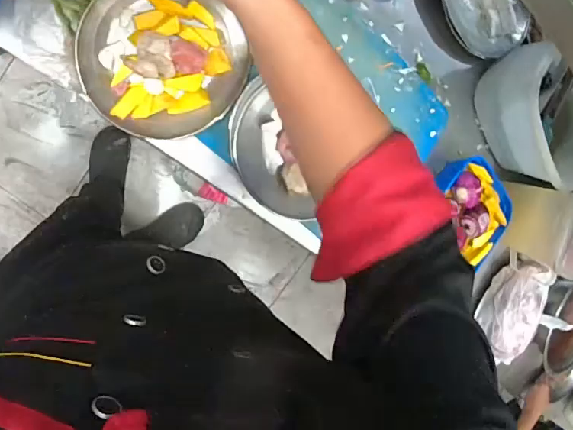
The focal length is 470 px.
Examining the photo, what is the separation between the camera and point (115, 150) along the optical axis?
1.326 m

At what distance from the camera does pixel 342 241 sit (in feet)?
1.212

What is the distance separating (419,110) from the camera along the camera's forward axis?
733mm

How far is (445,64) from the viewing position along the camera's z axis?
2.535ft

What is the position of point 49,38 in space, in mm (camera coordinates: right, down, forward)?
(-307, -235, 534)

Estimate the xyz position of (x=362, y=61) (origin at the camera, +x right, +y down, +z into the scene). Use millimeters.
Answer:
(125, -225, 686)

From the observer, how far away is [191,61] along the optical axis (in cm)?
55.9

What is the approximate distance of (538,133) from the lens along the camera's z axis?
2.158 ft

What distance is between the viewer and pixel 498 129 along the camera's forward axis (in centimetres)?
76.3

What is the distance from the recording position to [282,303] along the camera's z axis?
1729 mm

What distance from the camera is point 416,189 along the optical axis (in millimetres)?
355
